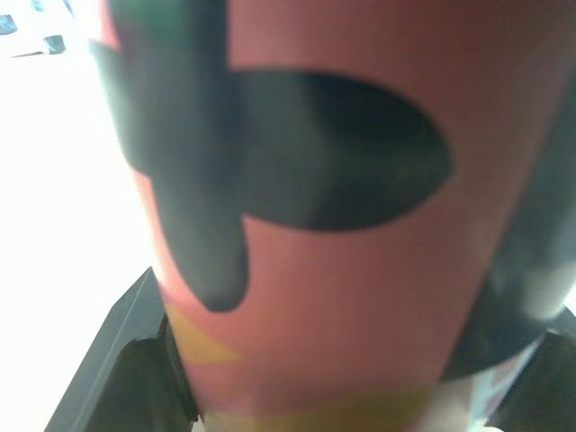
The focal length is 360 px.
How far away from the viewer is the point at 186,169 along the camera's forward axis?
0.046 metres

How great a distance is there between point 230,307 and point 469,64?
1.79 inches

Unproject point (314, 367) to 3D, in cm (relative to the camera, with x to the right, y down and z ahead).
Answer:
(0.4, 2.5, 5.7)

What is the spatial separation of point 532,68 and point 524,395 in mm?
57

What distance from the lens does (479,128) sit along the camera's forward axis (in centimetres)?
3.9

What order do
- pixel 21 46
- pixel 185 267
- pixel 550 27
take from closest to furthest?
pixel 550 27 → pixel 185 267 → pixel 21 46

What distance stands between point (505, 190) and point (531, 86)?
0.040ft

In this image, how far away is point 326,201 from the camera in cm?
4.3

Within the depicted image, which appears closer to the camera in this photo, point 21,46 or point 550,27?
point 550,27

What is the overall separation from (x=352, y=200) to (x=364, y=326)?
21mm

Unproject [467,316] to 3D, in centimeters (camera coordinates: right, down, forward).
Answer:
(2.7, 1.6, 5.3)

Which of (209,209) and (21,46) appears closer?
(209,209)

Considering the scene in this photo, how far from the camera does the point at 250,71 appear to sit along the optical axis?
0.038 m

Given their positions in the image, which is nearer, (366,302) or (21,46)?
(366,302)

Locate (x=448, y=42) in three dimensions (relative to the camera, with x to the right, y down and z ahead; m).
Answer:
(0.016, -0.017, 0.035)

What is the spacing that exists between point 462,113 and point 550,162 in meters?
0.015

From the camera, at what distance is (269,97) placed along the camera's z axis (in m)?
0.039

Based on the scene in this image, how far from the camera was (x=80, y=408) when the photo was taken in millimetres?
53

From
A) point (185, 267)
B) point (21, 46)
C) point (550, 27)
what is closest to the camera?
point (550, 27)

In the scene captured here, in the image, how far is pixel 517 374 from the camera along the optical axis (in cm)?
6.2

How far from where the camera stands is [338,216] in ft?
0.145

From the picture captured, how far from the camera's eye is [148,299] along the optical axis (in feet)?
0.218

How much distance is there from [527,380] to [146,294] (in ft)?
0.235
